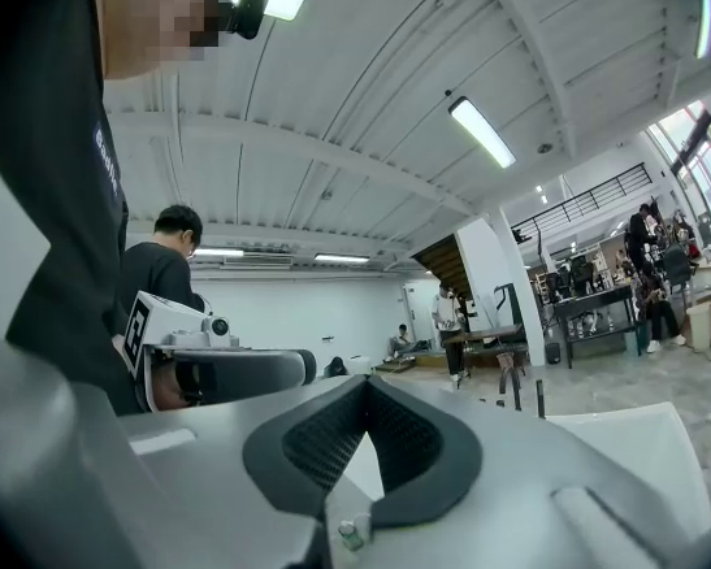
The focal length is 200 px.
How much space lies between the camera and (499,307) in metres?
3.111

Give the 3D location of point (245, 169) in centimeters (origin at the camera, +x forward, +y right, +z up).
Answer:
(182.1, -122.5, 123.6)

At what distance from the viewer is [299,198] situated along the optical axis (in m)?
2.484

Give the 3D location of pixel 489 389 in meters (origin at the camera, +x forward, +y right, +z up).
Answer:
(2.111, 1.760, -1.426)

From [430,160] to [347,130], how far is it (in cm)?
112.4

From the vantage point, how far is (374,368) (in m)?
4.767

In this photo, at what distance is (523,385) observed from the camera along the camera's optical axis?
71.32 inches

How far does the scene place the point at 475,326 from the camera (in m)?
4.020

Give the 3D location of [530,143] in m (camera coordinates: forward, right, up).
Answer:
(1.633, 2.265, 1.857)

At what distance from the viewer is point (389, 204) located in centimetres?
295.1

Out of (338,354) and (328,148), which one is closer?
(328,148)

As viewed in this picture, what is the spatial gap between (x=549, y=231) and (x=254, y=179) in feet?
30.553

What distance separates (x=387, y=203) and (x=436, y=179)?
813mm

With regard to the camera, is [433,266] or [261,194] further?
[433,266]

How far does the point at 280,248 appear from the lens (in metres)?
3.834

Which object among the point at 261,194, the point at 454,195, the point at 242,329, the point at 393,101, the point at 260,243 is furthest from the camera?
the point at 242,329

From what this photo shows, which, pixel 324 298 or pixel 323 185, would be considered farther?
pixel 324 298

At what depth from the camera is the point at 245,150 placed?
1.582 m

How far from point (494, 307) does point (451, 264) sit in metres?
1.847

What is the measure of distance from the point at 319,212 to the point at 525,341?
4.051 meters

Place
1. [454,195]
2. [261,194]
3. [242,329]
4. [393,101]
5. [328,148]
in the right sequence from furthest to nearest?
[242,329] → [454,195] → [261,194] → [328,148] → [393,101]

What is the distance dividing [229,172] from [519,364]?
15.516ft

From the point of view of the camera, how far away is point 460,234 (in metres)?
3.546
